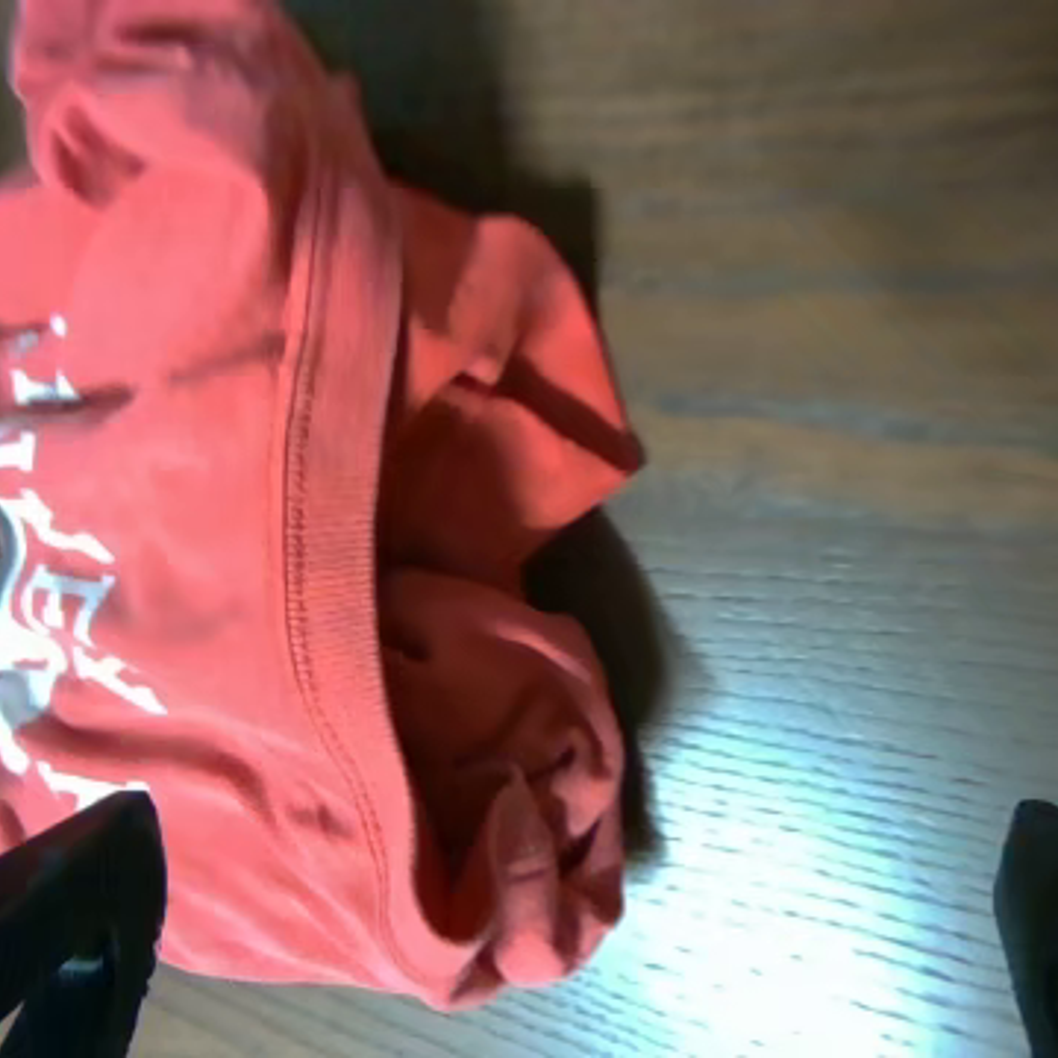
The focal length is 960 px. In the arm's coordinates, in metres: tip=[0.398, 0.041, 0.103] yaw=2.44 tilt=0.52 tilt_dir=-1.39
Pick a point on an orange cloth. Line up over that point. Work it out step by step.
Orange cloth: at (248, 445)
Where the gripper would land: (809, 641)
Offset right in the image ≈ -0.095 m
Offset up in the image ≈ 0.041 m
Image right, in the arm's axes = (cos(yaw), sin(yaw)) = (cos(2.44), sin(2.44)) = (-0.764, 0.645)
Image up, in the arm's axes = (-sin(yaw), cos(yaw)) = (-0.645, -0.764)
Move = offset right × image right + offset up × image up = -0.095 × (-0.764, 0.645) + 0.041 × (-0.645, -0.764) = (0.046, -0.093) m
Goal = tip + move = (0.398, 0.041) + (0.046, -0.093) = (0.444, -0.052) m
Distance to move = √(0.046² + (-0.093)²) = 0.104 m
Lined up before the move (within 0.02 m)? 0.104 ≥ 0.02, so no
